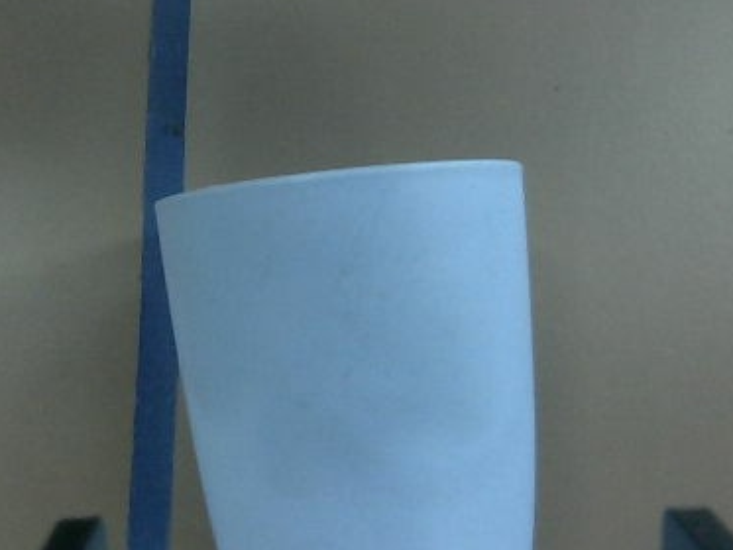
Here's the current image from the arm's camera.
> Give the depth of the point at x=384, y=384 relative to the camera. Give it in m. Use a full sentence.
Relative to the camera, the point at x=384, y=384 sits at a depth of 0.171 meters.
> What distance is the point at x=433, y=57 from the camera at in m? Use a full sentence.
The z-distance from the camera to the point at x=433, y=57 is 0.250 meters.
> Find the depth of the point at x=217, y=297. Give it in m. Use a full sentence.
The distance from the camera to the point at x=217, y=297 is 0.179 meters.
> Which one is more distant from the lens: the point at x=673, y=541 or the cup at x=356, y=421? Use a full sentence.
When the point at x=673, y=541 and the cup at x=356, y=421 are compared by camera distance, the farther is the cup at x=356, y=421.
> Looking at this photo, what's the depth of the point at x=708, y=279 in m? Tell me briefly.
The camera depth at the point at x=708, y=279 is 0.261 meters.
